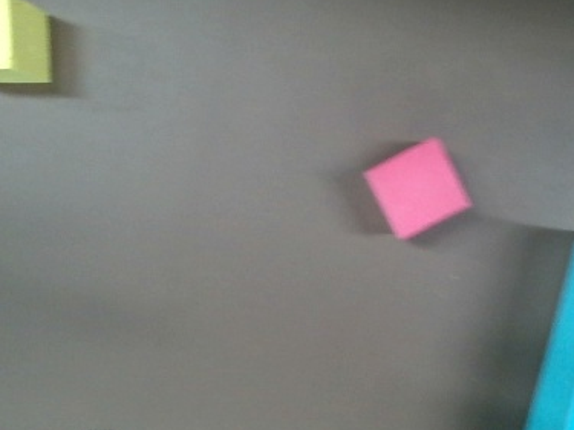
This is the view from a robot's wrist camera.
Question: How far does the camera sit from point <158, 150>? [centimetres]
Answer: 53.2 cm

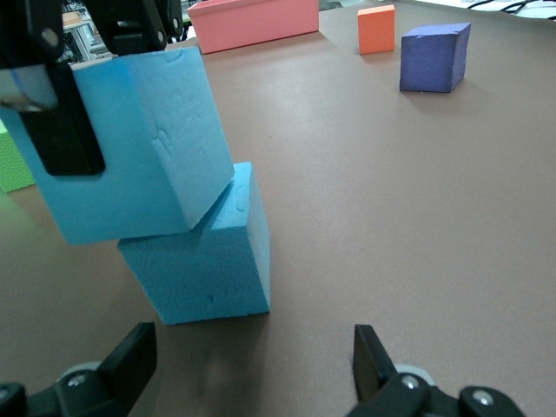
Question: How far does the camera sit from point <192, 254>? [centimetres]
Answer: 15.6 cm

